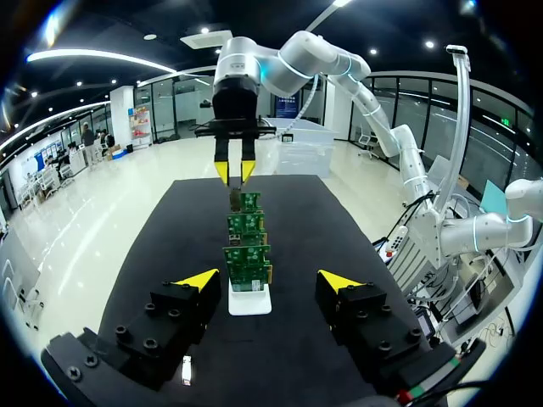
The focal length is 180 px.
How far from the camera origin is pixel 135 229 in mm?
1564

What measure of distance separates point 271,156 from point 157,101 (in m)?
4.846

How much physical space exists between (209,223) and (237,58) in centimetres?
44.1

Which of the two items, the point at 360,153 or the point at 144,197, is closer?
the point at 144,197

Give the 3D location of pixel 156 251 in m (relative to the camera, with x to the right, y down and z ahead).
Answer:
(-0.310, 0.119, 0.390)

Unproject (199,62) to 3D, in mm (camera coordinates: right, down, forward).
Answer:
(-2159, -4241, 3630)

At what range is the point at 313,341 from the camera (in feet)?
0.782

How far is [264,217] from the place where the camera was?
21.61 inches

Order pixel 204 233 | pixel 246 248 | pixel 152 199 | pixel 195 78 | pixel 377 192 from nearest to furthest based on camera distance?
pixel 246 248, pixel 204 233, pixel 152 199, pixel 377 192, pixel 195 78

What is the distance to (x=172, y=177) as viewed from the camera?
2.652 metres

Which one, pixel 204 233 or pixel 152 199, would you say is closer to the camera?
pixel 204 233

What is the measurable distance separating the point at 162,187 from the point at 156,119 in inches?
155.23

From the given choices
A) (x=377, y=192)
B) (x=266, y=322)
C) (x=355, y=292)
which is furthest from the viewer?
(x=377, y=192)

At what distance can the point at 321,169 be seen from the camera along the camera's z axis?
8.806 feet

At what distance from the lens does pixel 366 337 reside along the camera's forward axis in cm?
4.5

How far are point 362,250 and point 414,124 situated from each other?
172.39 inches

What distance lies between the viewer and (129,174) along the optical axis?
283.6 centimetres

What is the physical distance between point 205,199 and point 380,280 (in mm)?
610

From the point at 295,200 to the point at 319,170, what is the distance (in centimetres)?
221.6

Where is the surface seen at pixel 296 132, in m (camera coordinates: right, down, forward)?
(0.324, -1.034, 2.338)

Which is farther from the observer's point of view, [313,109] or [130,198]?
[313,109]

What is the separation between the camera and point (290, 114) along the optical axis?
4748 mm

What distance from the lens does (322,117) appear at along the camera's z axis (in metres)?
4.976
